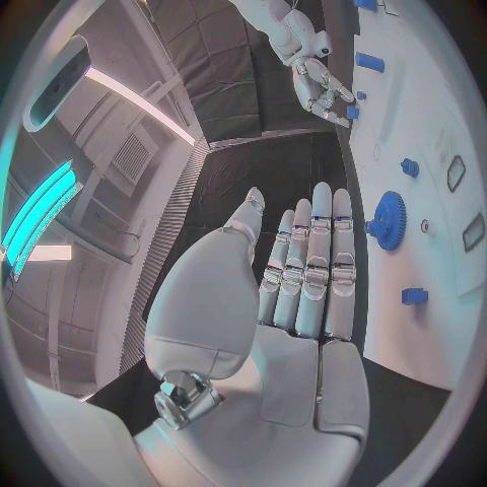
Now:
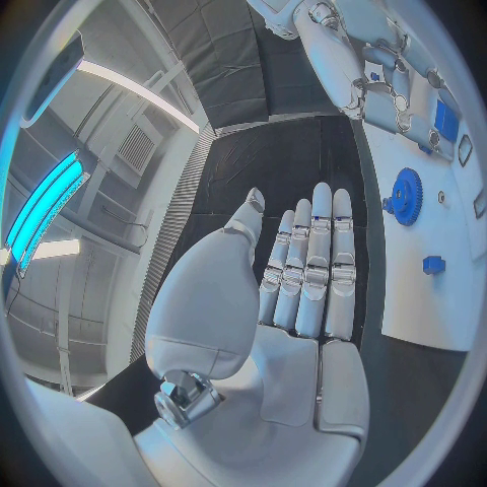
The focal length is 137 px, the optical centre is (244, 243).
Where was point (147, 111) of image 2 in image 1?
[144, 120]
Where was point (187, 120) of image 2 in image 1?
[182, 132]
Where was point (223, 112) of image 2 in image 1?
[218, 126]
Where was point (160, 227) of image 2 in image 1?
[152, 238]
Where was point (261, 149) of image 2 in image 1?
[253, 164]
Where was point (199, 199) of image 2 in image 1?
[192, 211]
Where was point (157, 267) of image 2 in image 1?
[148, 278]
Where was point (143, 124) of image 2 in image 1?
[139, 133]
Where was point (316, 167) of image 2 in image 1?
[307, 182]
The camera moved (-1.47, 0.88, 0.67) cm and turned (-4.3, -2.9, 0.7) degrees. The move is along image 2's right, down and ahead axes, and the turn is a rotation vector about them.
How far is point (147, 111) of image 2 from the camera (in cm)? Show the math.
Same point in image 1: (144, 120)
Lens distortion: too large to triangulate
Estimated depth ≈ 156.8 cm
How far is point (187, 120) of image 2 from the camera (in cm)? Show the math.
Same point in image 1: (182, 132)
Lens distortion: too large to triangulate
Estimated depth ≈ 145.0 cm
